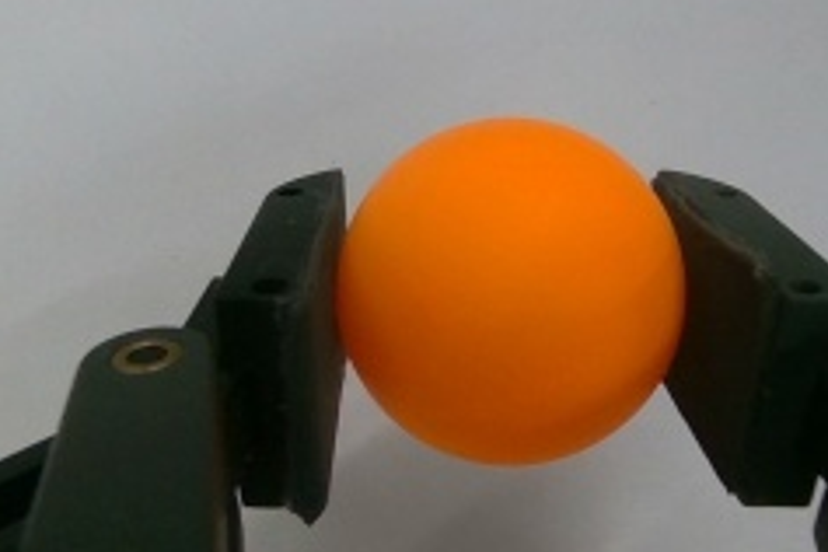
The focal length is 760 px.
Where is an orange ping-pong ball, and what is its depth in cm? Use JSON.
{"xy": [508, 267], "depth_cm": 8.9}
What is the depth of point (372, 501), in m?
0.130
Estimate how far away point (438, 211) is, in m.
0.092
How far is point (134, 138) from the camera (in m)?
0.160
